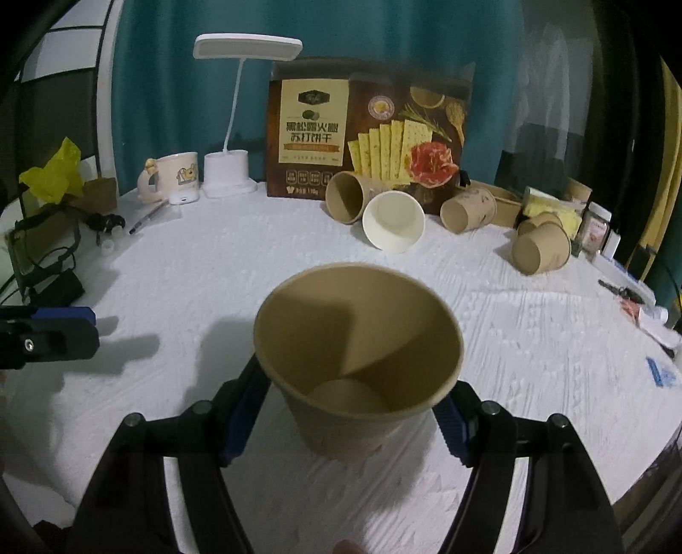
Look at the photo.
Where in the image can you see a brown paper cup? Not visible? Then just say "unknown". (x=358, y=354)
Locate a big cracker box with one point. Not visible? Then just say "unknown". (x=366, y=127)
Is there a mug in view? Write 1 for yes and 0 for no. 1
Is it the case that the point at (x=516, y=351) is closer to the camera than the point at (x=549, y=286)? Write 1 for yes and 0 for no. 1
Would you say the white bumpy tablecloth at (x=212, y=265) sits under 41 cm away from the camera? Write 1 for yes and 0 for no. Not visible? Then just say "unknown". 1
